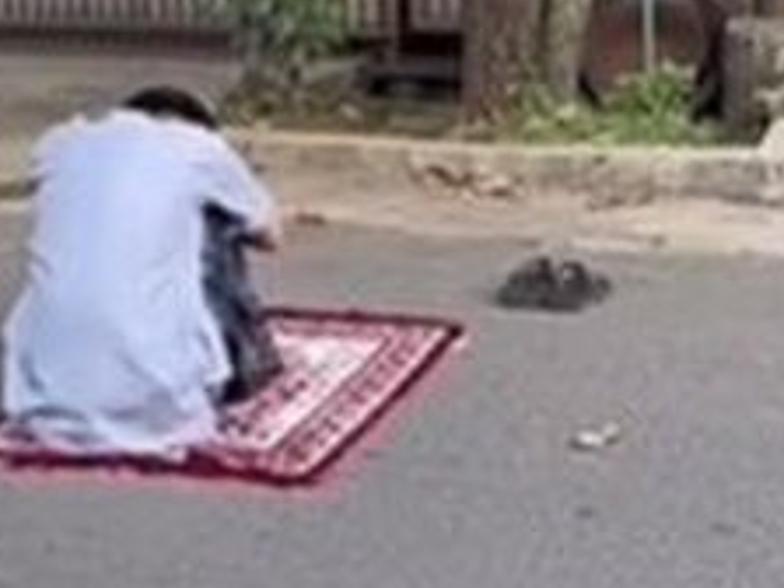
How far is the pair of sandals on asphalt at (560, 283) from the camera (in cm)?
805.5
